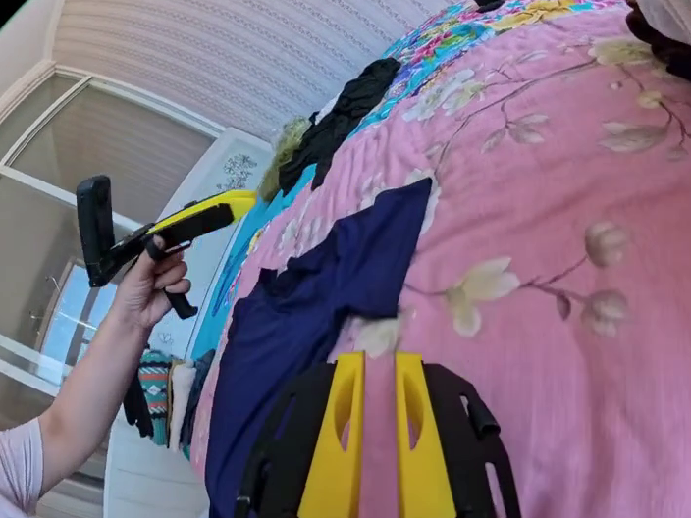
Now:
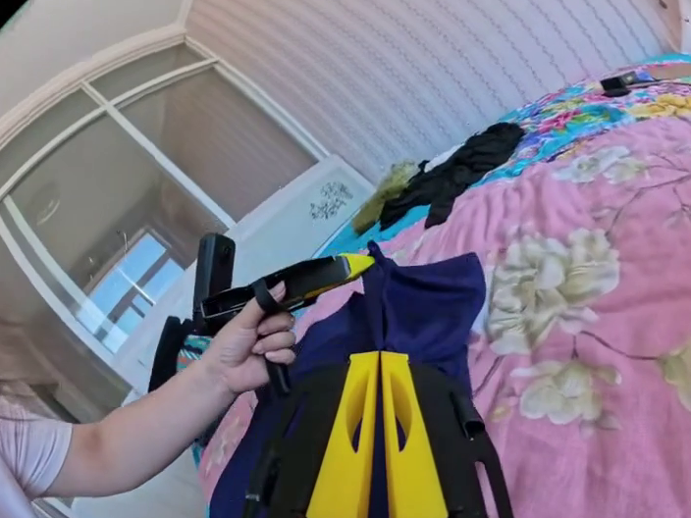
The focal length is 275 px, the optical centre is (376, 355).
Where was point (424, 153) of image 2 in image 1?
[315, 104]
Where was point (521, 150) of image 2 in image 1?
[393, 87]
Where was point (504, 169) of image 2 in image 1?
[375, 112]
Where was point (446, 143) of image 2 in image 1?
[335, 88]
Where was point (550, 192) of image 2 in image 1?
[396, 136]
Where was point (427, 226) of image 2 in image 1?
[313, 187]
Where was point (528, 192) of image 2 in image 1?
[383, 139]
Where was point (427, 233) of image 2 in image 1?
[312, 195]
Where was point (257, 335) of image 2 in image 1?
moved
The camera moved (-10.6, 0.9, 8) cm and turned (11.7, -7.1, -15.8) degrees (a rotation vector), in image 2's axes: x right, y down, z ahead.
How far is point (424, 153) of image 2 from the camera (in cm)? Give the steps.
In image 1: (315, 104)
Lens distortion: too large to triangulate
Estimated depth ≈ 164.4 cm
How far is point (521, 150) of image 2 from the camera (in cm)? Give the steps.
In image 1: (393, 87)
Lens distortion: too large to triangulate
Estimated depth ≈ 61.2 cm
